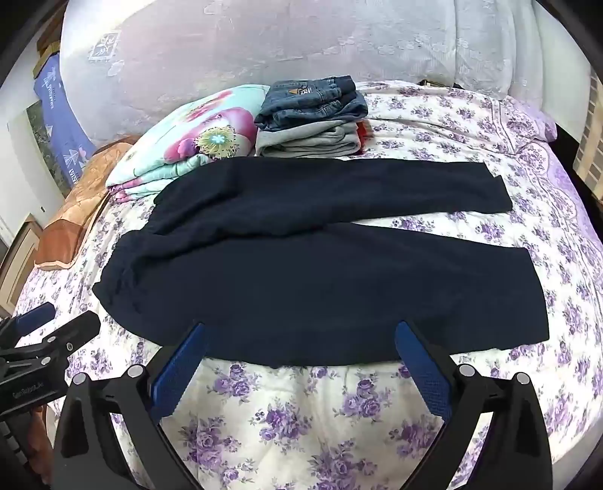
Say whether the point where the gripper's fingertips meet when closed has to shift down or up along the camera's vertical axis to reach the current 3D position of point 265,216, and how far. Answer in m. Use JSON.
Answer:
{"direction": "up", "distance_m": 0.093}

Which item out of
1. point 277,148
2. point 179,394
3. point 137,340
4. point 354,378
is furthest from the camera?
point 277,148

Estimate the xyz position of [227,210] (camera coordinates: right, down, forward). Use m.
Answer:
(-0.126, -0.075, 0.363)

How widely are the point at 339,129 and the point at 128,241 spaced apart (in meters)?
0.46

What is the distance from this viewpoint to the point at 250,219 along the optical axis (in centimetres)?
32.4

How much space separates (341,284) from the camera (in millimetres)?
274

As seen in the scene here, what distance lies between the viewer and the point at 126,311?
269mm

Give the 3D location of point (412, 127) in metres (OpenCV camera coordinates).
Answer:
(0.288, -0.337, 0.492)

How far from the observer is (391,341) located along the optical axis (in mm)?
222

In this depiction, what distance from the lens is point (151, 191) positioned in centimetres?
46.3

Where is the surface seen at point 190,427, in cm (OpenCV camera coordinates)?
(-12.6, 19.2, 18.1)

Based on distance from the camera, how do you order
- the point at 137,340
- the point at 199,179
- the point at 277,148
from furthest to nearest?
the point at 277,148
the point at 199,179
the point at 137,340

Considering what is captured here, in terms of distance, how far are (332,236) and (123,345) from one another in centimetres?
35.7

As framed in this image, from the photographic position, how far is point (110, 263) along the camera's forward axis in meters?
0.32

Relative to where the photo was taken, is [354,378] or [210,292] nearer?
[354,378]

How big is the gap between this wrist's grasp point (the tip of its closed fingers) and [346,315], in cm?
13.2

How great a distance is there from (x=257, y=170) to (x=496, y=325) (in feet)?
1.49

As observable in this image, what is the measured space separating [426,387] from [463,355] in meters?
0.19

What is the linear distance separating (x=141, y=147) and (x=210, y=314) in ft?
1.75

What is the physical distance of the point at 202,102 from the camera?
21.80 inches

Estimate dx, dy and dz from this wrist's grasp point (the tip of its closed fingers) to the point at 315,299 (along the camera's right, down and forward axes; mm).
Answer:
(13, 15, 136)

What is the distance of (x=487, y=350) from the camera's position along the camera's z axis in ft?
0.63

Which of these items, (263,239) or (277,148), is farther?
(277,148)

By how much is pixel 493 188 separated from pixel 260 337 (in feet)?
1.57

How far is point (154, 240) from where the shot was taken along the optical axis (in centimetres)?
30.9

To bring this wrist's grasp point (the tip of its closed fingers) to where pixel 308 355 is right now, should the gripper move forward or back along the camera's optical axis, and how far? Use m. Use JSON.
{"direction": "forward", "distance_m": 0.099}

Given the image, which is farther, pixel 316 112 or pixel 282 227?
pixel 316 112
